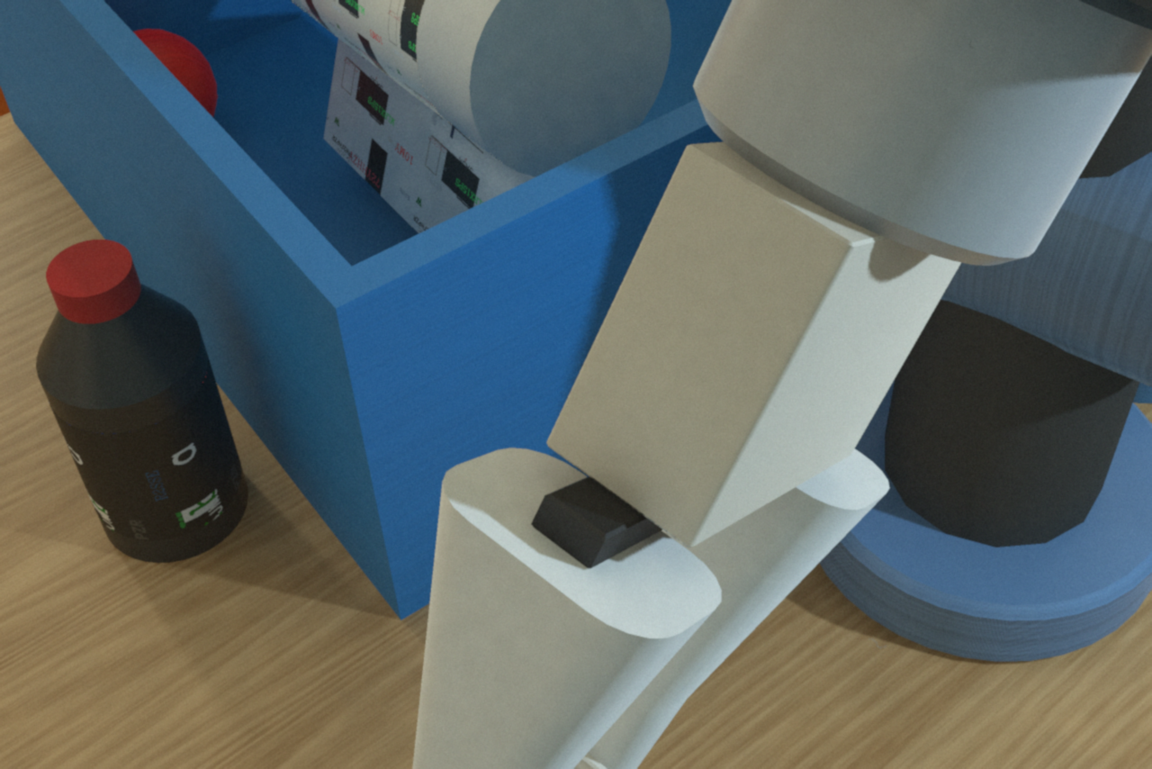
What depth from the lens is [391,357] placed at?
1.618 ft

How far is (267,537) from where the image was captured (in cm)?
61.9

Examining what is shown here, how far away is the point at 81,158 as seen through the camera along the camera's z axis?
2.296ft

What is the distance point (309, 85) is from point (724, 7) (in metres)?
0.238

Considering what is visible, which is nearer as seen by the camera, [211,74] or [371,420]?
[371,420]

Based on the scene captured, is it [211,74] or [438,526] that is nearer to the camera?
[438,526]

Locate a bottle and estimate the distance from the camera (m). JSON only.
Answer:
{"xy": [139, 408], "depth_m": 0.547}

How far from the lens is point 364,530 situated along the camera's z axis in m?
0.571

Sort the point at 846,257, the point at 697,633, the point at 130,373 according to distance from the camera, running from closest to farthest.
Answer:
the point at 846,257 → the point at 697,633 → the point at 130,373

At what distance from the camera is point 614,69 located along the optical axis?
0.566 metres

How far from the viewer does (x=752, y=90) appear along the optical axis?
20.2 centimetres

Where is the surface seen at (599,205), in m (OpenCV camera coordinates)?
(0.008, -0.060, 0.511)

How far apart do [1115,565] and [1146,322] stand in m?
0.151

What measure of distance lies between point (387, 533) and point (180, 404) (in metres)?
0.091

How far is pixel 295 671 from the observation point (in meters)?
0.575

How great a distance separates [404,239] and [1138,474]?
13.92 inches

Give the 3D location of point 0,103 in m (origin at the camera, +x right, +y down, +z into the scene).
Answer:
(-0.625, -0.306, 1.643)

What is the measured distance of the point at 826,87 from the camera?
194mm
